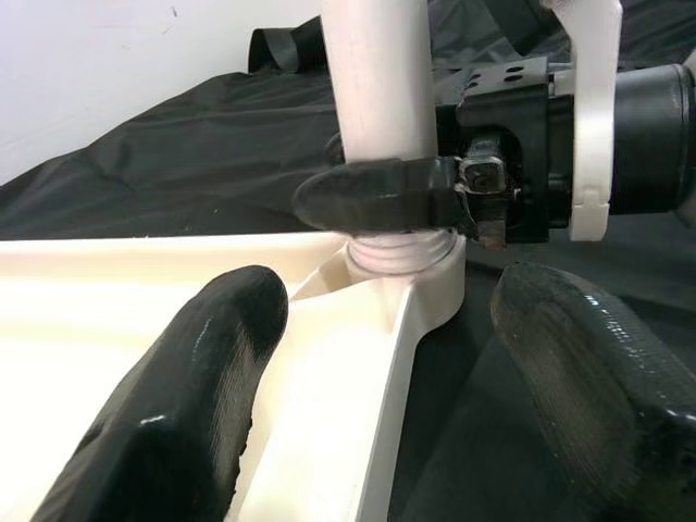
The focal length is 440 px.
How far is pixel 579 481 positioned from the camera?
7.0 centimetres

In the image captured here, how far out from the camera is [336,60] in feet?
0.456

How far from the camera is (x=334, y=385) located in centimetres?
16.5

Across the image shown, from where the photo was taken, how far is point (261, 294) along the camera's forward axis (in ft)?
0.293

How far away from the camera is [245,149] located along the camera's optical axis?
433 mm

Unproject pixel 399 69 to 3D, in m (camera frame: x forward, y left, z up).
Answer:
(0.135, -0.014, 0.058)

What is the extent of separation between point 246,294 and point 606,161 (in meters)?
0.105

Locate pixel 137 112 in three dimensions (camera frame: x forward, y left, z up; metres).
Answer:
(0.618, 0.302, 0.207)

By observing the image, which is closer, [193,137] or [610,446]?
[610,446]

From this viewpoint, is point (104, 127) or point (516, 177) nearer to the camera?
point (516, 177)

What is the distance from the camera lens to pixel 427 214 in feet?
0.442

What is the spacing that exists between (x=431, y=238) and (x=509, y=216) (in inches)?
1.41

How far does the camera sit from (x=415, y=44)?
133mm

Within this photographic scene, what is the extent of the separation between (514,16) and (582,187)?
0.054m

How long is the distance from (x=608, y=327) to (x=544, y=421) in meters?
0.025

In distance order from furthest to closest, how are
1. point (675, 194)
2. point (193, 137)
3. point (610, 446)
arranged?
point (193, 137) > point (675, 194) > point (610, 446)

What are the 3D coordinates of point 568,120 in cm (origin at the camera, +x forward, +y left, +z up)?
(12.7, -6.2, 4.0)

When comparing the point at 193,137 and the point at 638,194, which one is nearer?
the point at 638,194

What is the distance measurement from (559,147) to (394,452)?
11.4cm

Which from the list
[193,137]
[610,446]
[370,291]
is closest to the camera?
[610,446]

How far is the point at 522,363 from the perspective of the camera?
91 millimetres

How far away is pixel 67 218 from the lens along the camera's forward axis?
41.1 centimetres

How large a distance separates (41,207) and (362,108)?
1.381 feet
